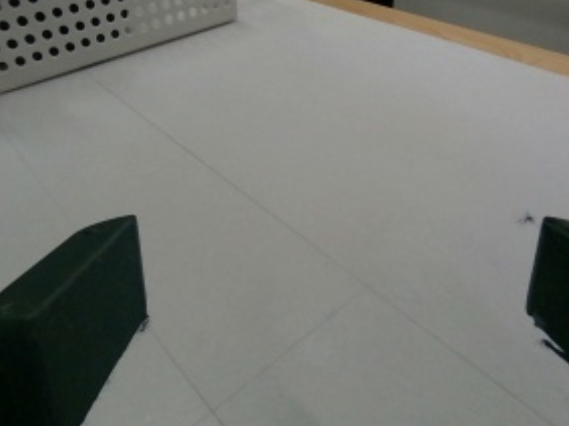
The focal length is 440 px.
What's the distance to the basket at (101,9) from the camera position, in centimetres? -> It's 41 centimetres away.
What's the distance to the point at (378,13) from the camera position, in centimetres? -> It's 57 centimetres away.
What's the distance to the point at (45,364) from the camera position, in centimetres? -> It's 6 centimetres away.
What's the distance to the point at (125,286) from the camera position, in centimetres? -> It's 9 centimetres away.
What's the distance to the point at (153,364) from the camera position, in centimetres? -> It's 19 centimetres away.
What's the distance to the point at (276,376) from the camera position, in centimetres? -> It's 19 centimetres away.
